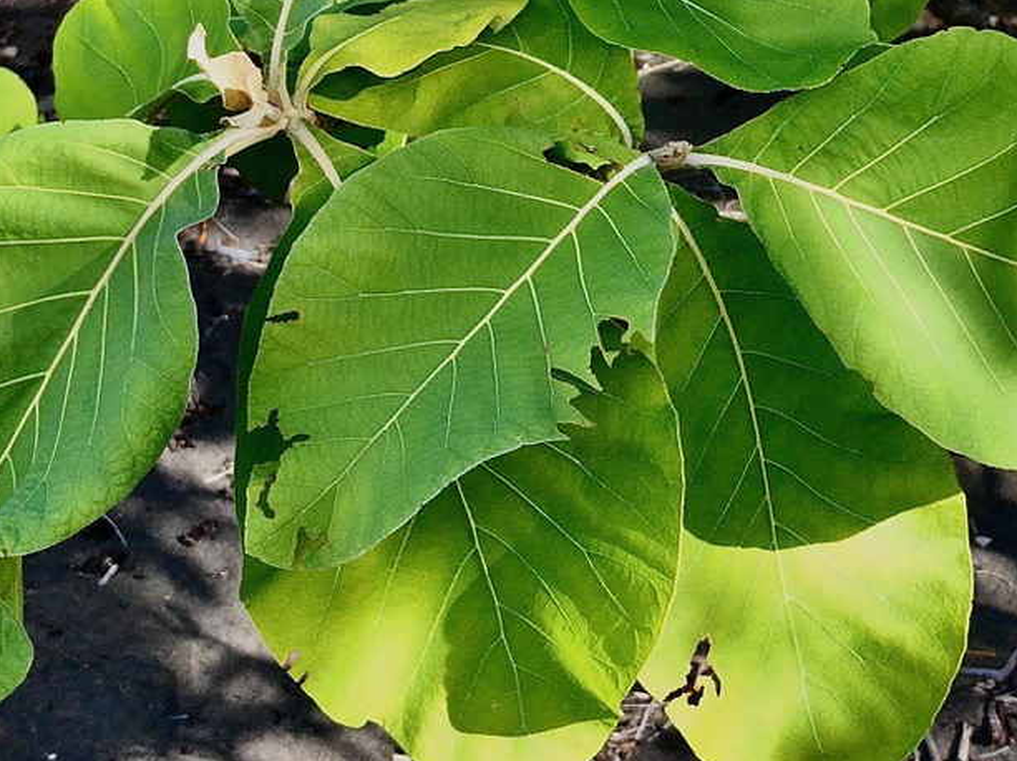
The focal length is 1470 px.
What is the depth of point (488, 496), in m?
0.869
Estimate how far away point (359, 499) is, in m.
0.751
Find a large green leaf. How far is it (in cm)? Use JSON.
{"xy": [800, 539], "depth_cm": 91.7}
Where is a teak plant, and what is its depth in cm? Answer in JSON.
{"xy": [508, 196], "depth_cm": 82.5}
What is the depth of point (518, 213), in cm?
82.4
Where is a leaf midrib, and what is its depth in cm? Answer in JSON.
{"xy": [475, 329], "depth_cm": 79.3}
